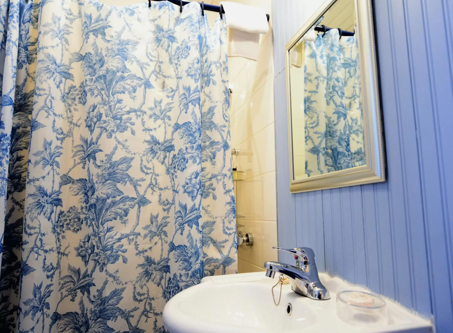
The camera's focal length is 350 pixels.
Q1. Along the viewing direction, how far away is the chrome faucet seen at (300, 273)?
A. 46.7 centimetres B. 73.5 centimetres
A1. B

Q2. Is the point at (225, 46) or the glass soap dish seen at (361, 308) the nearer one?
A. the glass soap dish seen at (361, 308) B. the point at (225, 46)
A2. A

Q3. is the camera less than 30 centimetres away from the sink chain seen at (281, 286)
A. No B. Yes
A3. A

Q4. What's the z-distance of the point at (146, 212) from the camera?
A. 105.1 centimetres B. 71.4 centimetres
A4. A

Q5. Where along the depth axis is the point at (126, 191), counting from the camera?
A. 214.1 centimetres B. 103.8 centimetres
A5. B

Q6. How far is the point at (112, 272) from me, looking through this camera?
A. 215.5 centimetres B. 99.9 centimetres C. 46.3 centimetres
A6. B

